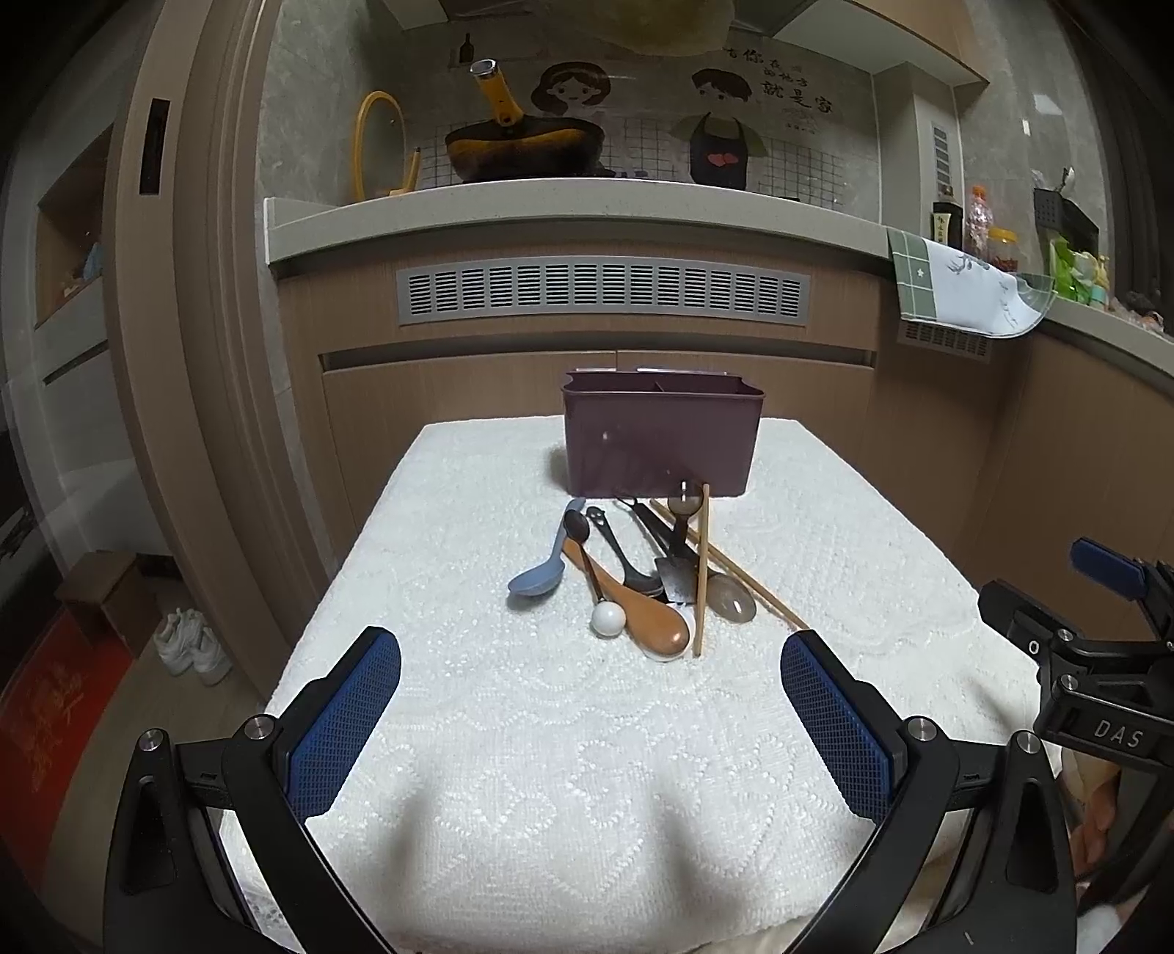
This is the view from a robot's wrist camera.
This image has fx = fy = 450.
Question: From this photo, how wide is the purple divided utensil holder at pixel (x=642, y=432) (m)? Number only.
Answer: 0.179

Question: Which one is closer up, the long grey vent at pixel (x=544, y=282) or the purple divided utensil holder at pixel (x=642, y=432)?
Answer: purple divided utensil holder

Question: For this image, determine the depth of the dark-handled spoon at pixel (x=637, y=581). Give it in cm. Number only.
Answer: 32.3

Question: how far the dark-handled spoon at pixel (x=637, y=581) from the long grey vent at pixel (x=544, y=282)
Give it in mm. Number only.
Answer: 427

